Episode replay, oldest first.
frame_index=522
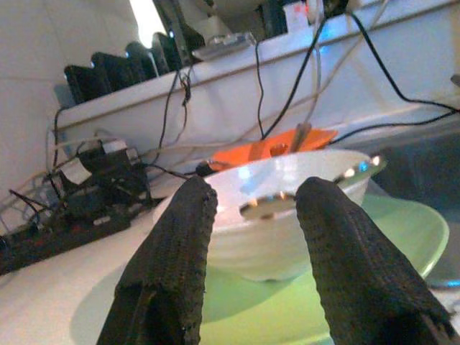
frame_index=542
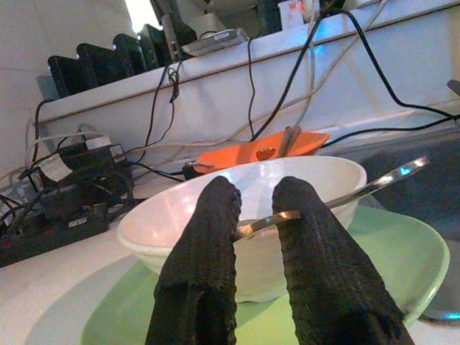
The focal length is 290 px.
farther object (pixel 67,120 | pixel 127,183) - pixel 67,120
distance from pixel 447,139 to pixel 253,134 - 325 millimetres
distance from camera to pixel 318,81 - 536 millimetres
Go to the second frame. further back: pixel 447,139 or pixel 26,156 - pixel 26,156
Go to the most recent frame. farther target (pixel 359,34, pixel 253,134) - pixel 253,134
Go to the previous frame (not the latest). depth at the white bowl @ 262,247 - 158 millimetres
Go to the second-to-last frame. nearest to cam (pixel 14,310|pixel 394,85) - pixel 14,310
